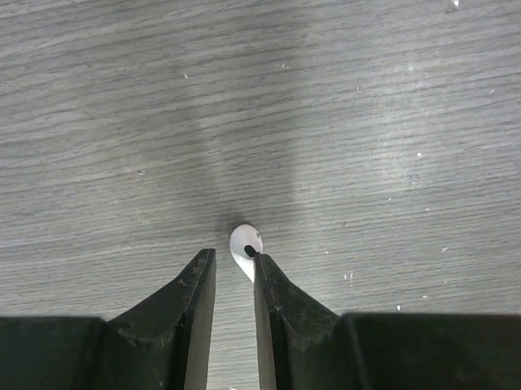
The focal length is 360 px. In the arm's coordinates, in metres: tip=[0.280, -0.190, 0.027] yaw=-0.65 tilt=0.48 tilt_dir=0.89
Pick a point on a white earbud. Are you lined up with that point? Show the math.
White earbud: pixel (244, 240)
Where the gripper would land: (232, 246)
Offset right in the image ≈ 0.005 m
Offset up in the image ≈ 0.003 m
Image right, in the arm's axes = (cos(yaw), sin(yaw)) = (cos(-0.65), sin(-0.65)) = (0.796, -0.605)
Image up, in the arm's axes = (-sin(yaw), cos(yaw)) = (0.605, 0.796)
Move = offset right · image right + offset up · image up = 0.005 · (0.796, -0.605) + 0.003 · (0.605, 0.796) = (0.006, -0.001) m
New position = tip + move = (0.280, -0.190) + (0.006, -0.001) = (0.286, -0.191) m
Length of the move = √(0.006² + (-0.001)²) = 0.006 m
Lined up (within 0.02 m)? 0.006 < 0.02, so yes
